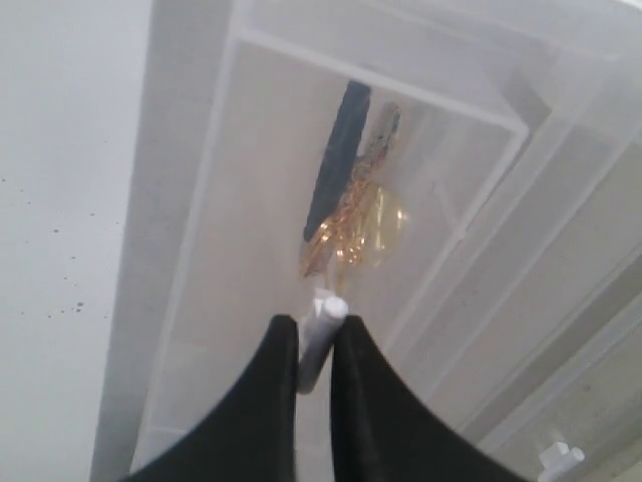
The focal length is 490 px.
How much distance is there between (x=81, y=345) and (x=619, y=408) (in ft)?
1.763

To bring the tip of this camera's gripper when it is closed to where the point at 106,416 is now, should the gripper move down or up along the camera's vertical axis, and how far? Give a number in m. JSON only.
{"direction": "down", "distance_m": 0.062}

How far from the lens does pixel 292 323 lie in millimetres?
111

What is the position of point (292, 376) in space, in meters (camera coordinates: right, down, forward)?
(-0.005, 0.028, 0.091)

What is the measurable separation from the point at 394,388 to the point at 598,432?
232mm

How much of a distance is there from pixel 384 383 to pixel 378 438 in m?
0.017

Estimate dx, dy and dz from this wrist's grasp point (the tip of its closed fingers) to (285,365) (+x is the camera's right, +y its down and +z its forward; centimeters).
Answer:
(-0.6, -0.5, -2.9)

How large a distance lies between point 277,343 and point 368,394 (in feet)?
0.081

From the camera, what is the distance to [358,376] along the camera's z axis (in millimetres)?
87

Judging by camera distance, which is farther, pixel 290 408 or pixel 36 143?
pixel 36 143

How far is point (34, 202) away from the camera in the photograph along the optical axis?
1.532ft

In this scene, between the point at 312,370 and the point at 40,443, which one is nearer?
the point at 312,370

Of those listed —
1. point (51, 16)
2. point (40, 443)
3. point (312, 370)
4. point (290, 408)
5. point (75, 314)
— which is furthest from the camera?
point (40, 443)

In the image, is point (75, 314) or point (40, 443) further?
point (40, 443)

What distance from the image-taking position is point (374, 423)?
0.239ft

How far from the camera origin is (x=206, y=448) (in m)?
0.066

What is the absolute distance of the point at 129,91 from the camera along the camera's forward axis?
406mm

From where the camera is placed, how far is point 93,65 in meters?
0.393

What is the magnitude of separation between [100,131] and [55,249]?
15.0cm

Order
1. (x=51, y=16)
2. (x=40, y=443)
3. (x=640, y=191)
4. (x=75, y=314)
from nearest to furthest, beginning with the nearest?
1. (x=640, y=191)
2. (x=51, y=16)
3. (x=75, y=314)
4. (x=40, y=443)

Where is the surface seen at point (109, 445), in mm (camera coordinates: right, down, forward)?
(-107, 114, 254)

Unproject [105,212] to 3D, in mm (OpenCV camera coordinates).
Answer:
(-204, -8, 475)

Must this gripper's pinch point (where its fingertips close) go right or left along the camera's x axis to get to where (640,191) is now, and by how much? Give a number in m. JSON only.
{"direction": "right", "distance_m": 0.165}

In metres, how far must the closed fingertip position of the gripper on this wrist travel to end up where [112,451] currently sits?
0.194

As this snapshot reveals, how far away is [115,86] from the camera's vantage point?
404mm

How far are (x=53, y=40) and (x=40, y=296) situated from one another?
283mm

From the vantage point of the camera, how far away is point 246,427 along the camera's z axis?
72mm
